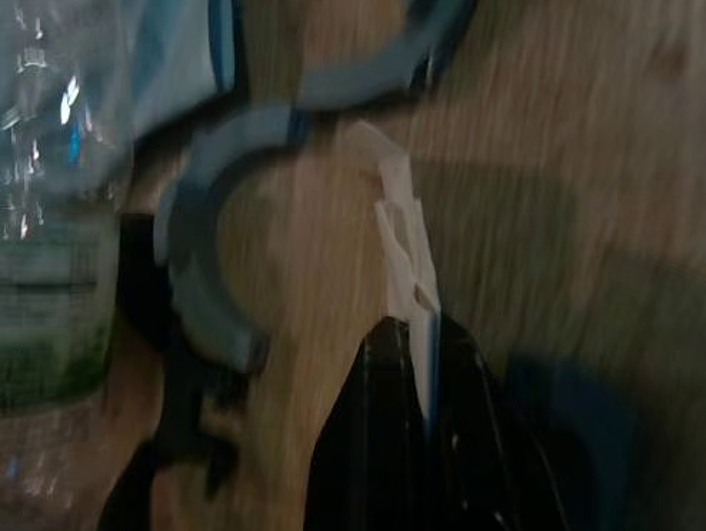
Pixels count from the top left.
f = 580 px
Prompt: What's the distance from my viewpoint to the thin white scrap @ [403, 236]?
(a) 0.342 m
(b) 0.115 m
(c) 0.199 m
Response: b

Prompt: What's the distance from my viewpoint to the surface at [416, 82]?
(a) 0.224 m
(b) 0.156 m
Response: b

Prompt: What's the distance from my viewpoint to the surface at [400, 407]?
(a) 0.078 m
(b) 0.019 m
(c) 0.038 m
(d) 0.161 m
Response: a

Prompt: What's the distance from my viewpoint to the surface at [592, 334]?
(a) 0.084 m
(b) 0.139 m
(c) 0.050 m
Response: b

